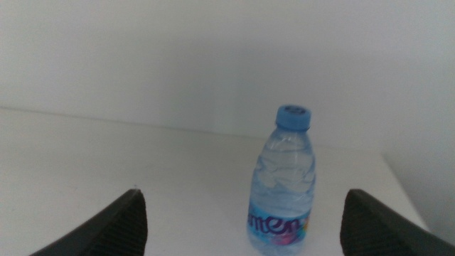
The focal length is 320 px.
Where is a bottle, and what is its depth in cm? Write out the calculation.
Location: (284, 185)
Edge pixels: (252, 176), (315, 185)
Size in the image = √((315 − 252)² + (185 − 176)²) = 64 px
True size ≈ 6.4 cm
Depth = focal length × true size ÷ size in the image = 320 × 6.4 ÷ 64 = 32.0 cm
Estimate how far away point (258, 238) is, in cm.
34.0
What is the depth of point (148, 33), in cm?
54.6
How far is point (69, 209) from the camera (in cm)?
39.2
